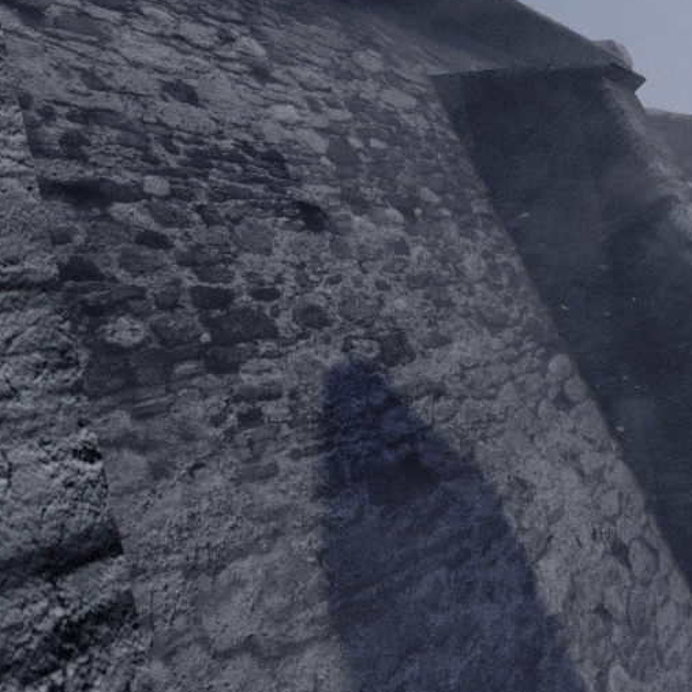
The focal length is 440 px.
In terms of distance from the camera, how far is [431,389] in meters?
2.66

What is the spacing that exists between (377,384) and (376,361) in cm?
14

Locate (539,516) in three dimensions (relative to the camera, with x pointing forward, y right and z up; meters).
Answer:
(2.74, 1.18, -1.05)

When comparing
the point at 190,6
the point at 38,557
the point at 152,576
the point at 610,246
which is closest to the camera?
the point at 38,557

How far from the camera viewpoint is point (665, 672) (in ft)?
9.24

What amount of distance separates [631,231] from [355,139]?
2115 mm

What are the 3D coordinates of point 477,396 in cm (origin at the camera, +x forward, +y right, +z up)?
(286, 83, -33)

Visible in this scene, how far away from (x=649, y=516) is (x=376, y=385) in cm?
255

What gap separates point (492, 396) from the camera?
295 cm

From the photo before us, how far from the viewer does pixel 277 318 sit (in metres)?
2.23

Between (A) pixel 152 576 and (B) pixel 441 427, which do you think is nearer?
(A) pixel 152 576

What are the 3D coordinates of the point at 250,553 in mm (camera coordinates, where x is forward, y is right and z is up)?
(1709, -385, -829)

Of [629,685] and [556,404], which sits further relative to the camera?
[556,404]

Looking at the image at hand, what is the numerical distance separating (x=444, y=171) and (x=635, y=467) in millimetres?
2822

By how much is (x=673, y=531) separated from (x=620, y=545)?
2.23 ft

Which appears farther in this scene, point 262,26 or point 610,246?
point 610,246

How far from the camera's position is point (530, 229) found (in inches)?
153

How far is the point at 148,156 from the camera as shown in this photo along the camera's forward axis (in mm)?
2180

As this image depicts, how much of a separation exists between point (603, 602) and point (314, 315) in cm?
248

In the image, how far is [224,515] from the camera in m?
1.71

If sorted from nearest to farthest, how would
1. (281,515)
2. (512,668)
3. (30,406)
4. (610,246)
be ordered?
(30,406)
(281,515)
(512,668)
(610,246)

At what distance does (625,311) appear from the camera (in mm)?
3432

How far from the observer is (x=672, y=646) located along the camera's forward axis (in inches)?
116
